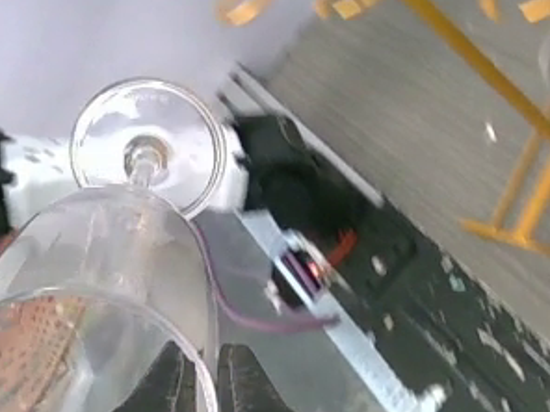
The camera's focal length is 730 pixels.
<question>Checking: how far is point x=36, y=206 from my camera right now?
1) 99.0 cm
2) 32.2 cm
3) 56.4 cm</question>
<answer>3</answer>
<question>hey which is further back, point x=485, y=127 or point x=129, y=43
1) point x=129, y=43
2) point x=485, y=127</question>
<answer>1</answer>
<question>Work out how far point x=478, y=30 is from the camera's viewpoint.
1) 123.8 cm
2) 38.6 cm
3) 69.2 cm</question>
<answer>3</answer>
<question>Tell me which of point x=458, y=234 and point x=77, y=49 is more distant from the lens.
1) point x=77, y=49
2) point x=458, y=234</question>
<answer>1</answer>
<question>How far does the camera sit from point x=484, y=127?
1) 64.9 cm
2) 98.7 cm</question>
<answer>1</answer>
<question>how far between point x=36, y=206 and point x=129, y=43
1) 9.6 cm
2) 35.6 cm
3) 14.9 cm
4) 23.0 cm</question>
<answer>2</answer>
<question>If you measured straight from point x=77, y=49 to point x=458, y=234 with a ruler, what would you get?
1) 215.3 cm
2) 101.9 cm
3) 48.2 cm</question>
<answer>3</answer>
<question>need distance point x=484, y=127 to point x=485, y=127
(Unit: centimeters)</question>
<answer>0.2 cm</answer>
